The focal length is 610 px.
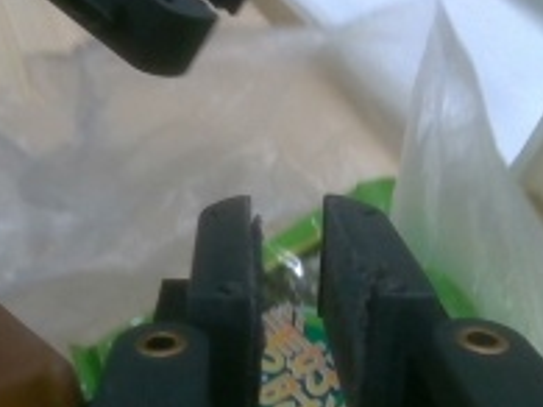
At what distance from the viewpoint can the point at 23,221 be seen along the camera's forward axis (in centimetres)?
29.0

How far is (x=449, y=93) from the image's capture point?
0.578ft

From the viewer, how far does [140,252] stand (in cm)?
27.5

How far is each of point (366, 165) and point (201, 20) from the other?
16.8 centimetres

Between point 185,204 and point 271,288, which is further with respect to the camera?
point 185,204

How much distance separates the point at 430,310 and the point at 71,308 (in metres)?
0.23

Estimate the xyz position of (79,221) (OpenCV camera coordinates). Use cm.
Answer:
(-9.2, 0.9, 28.5)

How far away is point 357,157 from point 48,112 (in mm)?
175

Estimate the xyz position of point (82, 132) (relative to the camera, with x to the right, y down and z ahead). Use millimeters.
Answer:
(-101, -38, 318)

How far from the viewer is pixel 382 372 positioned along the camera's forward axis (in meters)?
0.07

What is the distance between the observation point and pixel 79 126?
0.32 metres

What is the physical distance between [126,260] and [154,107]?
0.285 feet

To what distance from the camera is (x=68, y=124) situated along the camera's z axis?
32.5cm

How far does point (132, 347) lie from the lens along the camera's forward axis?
69 mm

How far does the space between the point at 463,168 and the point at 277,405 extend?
110mm

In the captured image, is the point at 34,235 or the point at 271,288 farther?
the point at 34,235

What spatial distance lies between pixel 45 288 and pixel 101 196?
5.1cm

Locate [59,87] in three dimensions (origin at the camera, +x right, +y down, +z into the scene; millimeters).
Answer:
(-122, -67, 342)

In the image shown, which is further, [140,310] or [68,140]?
[68,140]

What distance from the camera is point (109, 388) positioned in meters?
0.06

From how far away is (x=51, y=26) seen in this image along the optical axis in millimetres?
391
